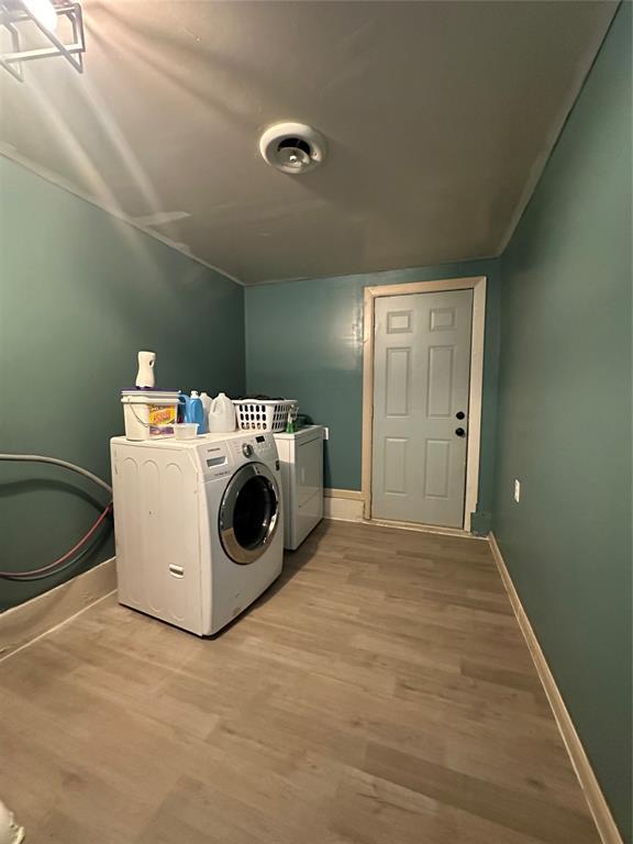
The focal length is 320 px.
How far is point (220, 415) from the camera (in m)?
1.82
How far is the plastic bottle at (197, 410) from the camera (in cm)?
171.5
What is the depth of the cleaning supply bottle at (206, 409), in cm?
184.8
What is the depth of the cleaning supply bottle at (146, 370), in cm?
166.8
